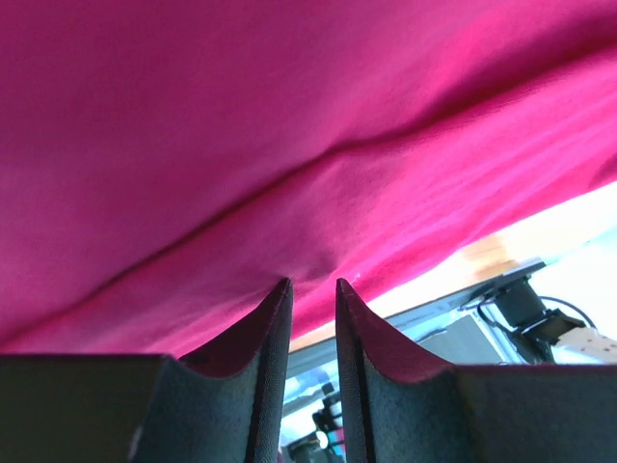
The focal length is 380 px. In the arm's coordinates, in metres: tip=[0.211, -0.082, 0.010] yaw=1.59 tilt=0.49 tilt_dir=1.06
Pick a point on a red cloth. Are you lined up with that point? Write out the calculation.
Red cloth: pixel (202, 151)
Spot straight below the gripper: (307, 275)
Offset right in the picture ≈ -0.019 m
Offset up in the picture ≈ 0.079 m
Picture right, in the arm's axes = (cos(yaw), sin(yaw)) = (cos(1.59), sin(1.59)) = (-0.019, 1.000)
Picture up, in the arm's axes = (-sin(yaw), cos(yaw)) = (-1.000, -0.019)
Move = offset right * picture right + offset up * picture up = -0.019 * (-0.019, 1.000) + 0.079 * (-1.000, -0.019) = (-0.079, -0.021) m
Goal = tip + move = (0.211, -0.082) + (-0.079, -0.021) = (0.132, -0.103) m
Length of the move = sqrt((-0.079)^2 + (-0.021)^2) = 0.082 m
Lined up (within 0.02 m)? 0.082 >= 0.02, so no
